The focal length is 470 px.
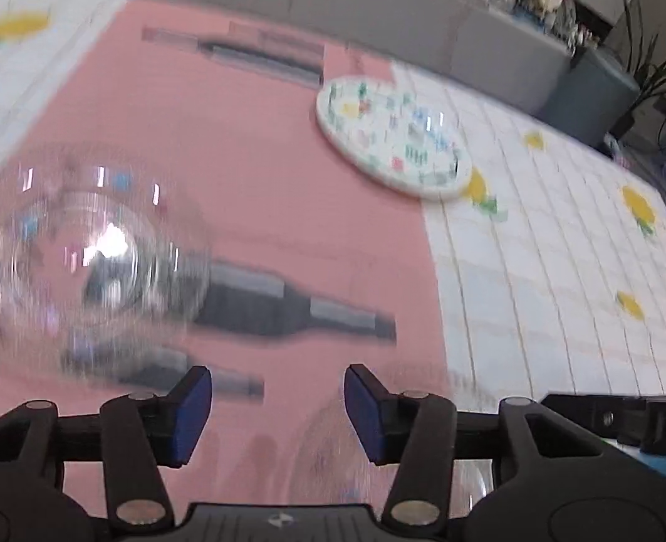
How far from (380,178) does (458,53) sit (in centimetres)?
136.7

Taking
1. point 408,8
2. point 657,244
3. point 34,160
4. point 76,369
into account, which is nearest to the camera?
point 76,369

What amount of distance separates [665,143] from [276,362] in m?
2.728

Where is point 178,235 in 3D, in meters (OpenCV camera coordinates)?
(-0.089, -0.021, 0.260)

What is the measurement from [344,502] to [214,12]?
0.466m

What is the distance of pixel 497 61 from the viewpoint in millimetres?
1483

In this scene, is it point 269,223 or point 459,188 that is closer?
point 269,223

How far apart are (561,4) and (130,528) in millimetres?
2006

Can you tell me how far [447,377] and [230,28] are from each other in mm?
383

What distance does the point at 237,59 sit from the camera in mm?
390

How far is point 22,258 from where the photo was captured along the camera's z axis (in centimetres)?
21.1

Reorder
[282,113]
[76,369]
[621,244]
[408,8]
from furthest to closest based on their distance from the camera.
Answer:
[408,8], [621,244], [282,113], [76,369]

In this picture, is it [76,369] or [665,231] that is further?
[665,231]

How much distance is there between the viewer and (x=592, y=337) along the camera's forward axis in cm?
35.4

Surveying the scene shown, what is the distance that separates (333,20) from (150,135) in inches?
50.71

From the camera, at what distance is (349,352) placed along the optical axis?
0.259 metres

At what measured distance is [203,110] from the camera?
0.333 metres

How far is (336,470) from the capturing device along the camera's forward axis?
0.708 feet

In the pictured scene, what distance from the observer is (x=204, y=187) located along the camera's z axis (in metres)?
0.288

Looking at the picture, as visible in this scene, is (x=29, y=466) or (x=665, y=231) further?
(x=665, y=231)

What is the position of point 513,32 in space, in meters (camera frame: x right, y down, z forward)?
(0.647, -0.813, 1.385)

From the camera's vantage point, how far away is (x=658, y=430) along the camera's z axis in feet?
0.476

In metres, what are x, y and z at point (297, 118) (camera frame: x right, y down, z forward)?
(-0.027, -0.125, 0.368)
